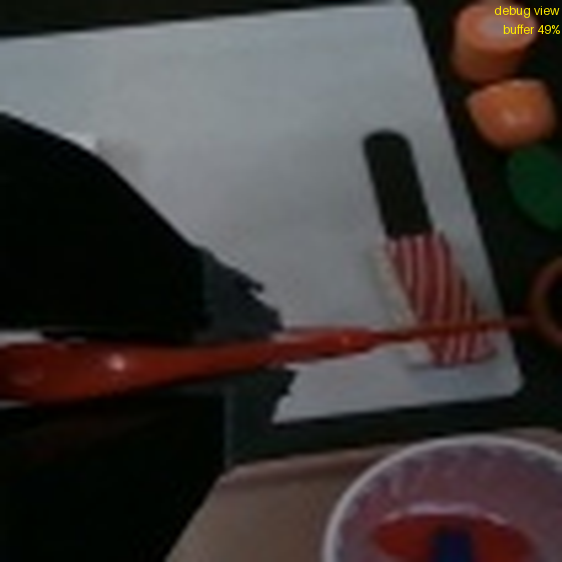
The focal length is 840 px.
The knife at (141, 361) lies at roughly 107 millimeters from the camera.
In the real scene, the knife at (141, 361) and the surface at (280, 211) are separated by 422 millimeters, point to point.
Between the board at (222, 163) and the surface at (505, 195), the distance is 136 millimeters.
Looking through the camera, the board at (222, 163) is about 537 millimeters away.
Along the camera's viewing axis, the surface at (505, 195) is 527 millimeters out.
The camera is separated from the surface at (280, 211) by 525 millimeters.
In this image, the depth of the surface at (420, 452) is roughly 363 millimeters.
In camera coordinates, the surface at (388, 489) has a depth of 385 millimeters.
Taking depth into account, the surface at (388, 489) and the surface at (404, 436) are 93 millimeters apart.
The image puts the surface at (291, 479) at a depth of 468 millimeters.
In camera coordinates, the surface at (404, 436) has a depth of 477 millimeters.
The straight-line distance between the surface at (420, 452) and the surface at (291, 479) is 118 millimeters.
